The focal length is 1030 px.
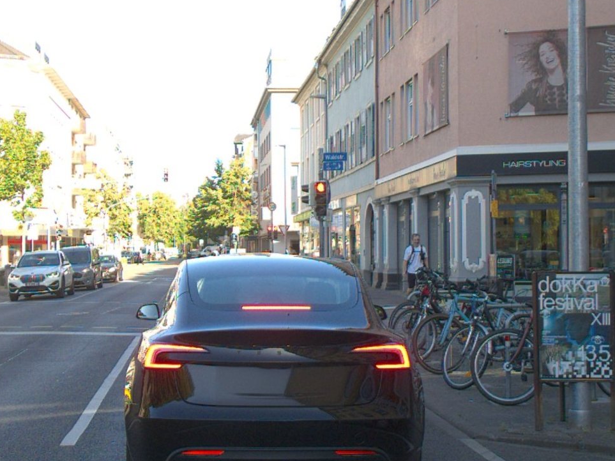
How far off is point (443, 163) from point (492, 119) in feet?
7.11

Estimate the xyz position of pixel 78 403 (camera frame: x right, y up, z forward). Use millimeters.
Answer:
(-2281, -1639, 10122)

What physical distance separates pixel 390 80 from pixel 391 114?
47.6 inches

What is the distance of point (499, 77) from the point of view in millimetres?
27565

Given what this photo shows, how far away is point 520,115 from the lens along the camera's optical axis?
27.4 meters

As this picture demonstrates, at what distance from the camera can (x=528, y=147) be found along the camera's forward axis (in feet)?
89.4

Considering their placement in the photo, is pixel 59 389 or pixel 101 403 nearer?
pixel 101 403

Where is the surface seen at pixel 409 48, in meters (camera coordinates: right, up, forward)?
(3.33, 5.66, 34.05)

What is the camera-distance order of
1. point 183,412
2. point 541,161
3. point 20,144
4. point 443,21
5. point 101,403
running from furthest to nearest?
point 20,144 > point 443,21 > point 541,161 > point 101,403 > point 183,412

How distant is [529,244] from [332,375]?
92.8 feet

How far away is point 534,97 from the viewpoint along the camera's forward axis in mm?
27341

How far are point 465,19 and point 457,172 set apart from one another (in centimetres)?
387

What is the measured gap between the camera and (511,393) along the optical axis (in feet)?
33.8

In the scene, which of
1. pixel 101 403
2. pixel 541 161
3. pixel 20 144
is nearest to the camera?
pixel 101 403

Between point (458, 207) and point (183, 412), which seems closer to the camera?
point (183, 412)

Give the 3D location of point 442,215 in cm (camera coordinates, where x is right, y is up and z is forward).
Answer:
(393, 42, 3057)

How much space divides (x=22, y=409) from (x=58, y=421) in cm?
77

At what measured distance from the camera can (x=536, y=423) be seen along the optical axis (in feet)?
29.1

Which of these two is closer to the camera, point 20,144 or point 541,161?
point 541,161

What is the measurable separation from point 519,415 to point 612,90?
1890 centimetres

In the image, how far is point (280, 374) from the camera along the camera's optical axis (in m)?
5.74

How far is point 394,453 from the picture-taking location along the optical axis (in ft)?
18.9

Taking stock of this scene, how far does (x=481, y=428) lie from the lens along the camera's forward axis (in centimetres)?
881
